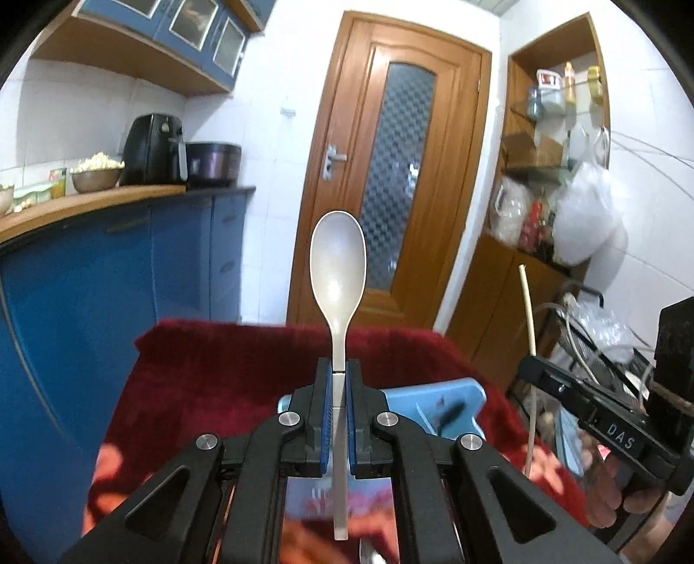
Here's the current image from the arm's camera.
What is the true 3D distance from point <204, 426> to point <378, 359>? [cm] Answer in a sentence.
Taking depth into account, point <204, 426> and point <378, 359> are 29.1 centimetres apart.
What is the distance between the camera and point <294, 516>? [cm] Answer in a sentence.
Judging by eye, point <294, 516> is 18.3 centimetres from the camera.
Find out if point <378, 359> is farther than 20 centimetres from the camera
yep
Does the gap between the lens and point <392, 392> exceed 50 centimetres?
nope
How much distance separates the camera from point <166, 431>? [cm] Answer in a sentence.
The distance from the camera to point <166, 431> is 22.4 centimetres.
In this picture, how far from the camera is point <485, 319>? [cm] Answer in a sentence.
Seen from the camera, point <485, 319> lies at a depth of 104.9 centimetres.
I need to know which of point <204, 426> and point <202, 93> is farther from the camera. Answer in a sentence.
As for point <204, 426> and point <202, 93>, the farther away is point <202, 93>.
